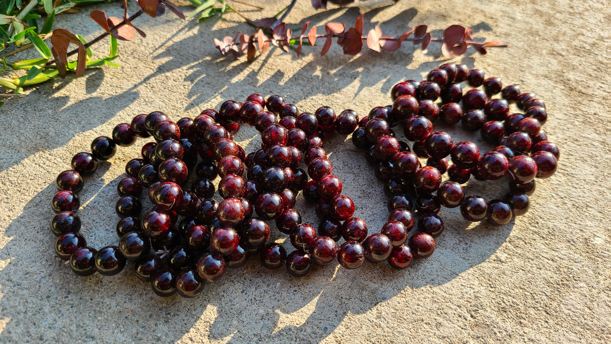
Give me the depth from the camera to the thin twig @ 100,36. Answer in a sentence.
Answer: The camera sees the thin twig @ 100,36 at a depth of 10.2 inches.
